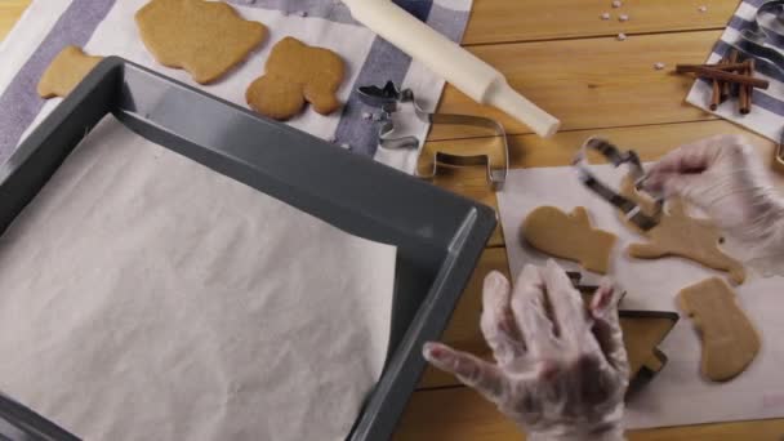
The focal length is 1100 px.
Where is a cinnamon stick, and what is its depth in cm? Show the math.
Position in the image: (730, 78)
Endpoints: (695, 70), (767, 85)
Size in the image = √((767 - 695)² + (85 - 70)²) = 74 px
True size ≈ 6.5 cm
Distance from the camera = focal length · true size / size in the image = 1100 · 6.5 / 74 = 96.6 cm
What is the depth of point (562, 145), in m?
0.947
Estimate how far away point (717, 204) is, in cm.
84.5
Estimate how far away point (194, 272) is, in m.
0.851
